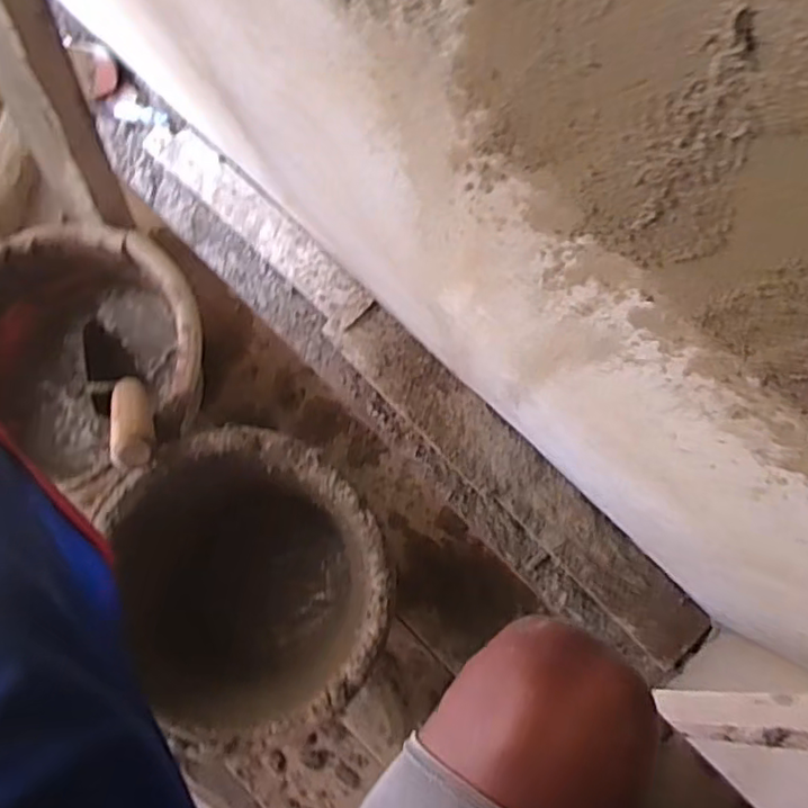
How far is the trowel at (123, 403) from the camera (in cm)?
62.1
